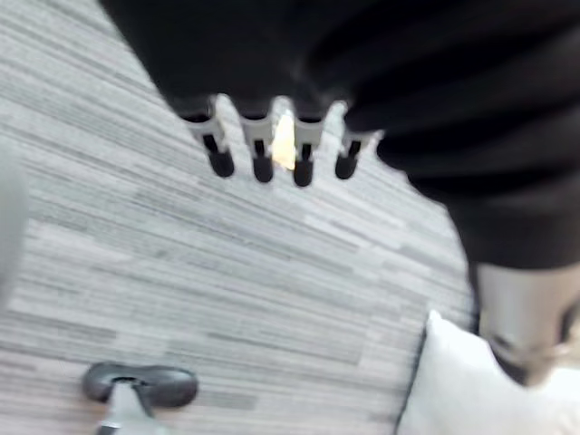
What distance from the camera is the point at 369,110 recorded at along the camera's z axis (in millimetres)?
70

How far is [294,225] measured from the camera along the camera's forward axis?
62.6 centimetres

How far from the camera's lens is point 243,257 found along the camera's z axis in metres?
0.56

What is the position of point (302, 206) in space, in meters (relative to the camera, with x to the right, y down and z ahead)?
(0.011, -0.047, 0.638)

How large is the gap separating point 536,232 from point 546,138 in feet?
0.17

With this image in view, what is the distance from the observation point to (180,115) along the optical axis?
0.13 m

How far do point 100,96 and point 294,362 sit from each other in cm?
64.4

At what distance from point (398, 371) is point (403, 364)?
0.080 ft

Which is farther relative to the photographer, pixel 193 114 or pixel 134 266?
pixel 134 266

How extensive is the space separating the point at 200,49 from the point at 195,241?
1.537ft

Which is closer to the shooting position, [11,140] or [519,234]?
[519,234]

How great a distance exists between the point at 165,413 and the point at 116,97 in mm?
565

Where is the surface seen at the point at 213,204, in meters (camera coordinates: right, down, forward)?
(-0.167, -0.043, 0.538)

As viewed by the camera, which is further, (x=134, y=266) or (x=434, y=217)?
(x=434, y=217)

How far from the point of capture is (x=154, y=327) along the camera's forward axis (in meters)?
0.49

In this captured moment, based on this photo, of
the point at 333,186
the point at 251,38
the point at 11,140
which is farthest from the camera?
the point at 333,186

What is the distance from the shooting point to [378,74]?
0.204 feet

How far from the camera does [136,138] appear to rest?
481 millimetres

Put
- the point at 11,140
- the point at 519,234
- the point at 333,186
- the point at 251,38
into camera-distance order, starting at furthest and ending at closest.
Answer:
the point at 333,186, the point at 11,140, the point at 519,234, the point at 251,38

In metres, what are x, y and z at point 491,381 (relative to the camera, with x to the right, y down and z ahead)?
(0.428, 0.342, 0.598)

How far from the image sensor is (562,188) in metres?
0.10

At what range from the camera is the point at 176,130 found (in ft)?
1.68

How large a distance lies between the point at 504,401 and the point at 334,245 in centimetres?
47.5
